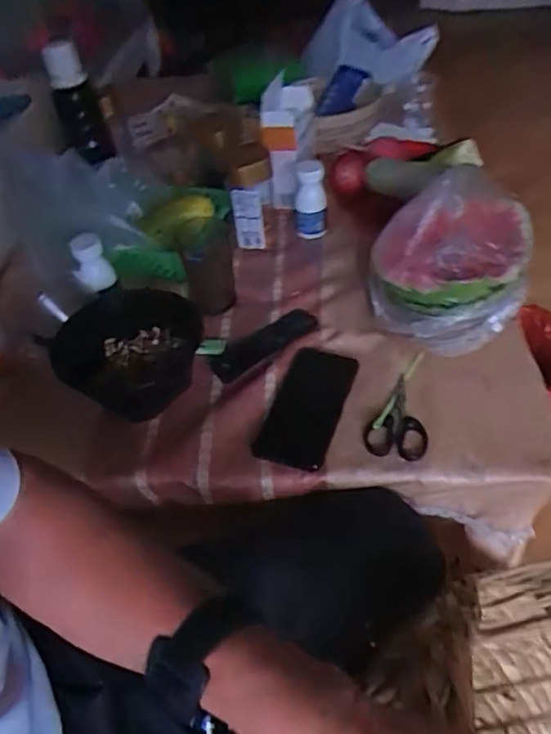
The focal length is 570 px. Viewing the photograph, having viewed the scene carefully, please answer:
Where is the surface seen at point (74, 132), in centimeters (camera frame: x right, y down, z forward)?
(-31.6, -37.0, 90.5)

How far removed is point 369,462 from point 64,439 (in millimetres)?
395

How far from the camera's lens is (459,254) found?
0.59 m

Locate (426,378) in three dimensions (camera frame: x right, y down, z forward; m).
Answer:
(0.173, 0.013, 0.659)

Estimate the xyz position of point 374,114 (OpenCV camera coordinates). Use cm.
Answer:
(17.7, -45.1, 102.7)

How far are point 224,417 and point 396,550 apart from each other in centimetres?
22.9

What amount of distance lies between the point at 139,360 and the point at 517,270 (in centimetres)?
43.6

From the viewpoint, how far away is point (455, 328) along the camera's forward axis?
633mm

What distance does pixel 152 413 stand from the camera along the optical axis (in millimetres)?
649

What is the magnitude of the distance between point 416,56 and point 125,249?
83.0 cm

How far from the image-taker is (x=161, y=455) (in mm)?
622

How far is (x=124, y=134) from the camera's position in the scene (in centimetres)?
120.9

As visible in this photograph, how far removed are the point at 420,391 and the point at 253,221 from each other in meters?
0.35

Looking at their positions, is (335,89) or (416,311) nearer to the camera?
(416,311)

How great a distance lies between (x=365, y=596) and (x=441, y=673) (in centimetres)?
13.9

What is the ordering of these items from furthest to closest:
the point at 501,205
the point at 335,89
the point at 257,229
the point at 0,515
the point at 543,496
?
the point at 335,89, the point at 257,229, the point at 501,205, the point at 543,496, the point at 0,515

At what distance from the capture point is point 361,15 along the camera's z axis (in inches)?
44.85

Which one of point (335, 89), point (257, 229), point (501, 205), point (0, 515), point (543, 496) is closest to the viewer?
point (0, 515)

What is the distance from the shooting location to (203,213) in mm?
754

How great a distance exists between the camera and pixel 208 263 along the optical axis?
73.8cm

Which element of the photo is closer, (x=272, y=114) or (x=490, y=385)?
(x=490, y=385)

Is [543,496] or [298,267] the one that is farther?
[298,267]

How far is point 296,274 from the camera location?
2.727 ft
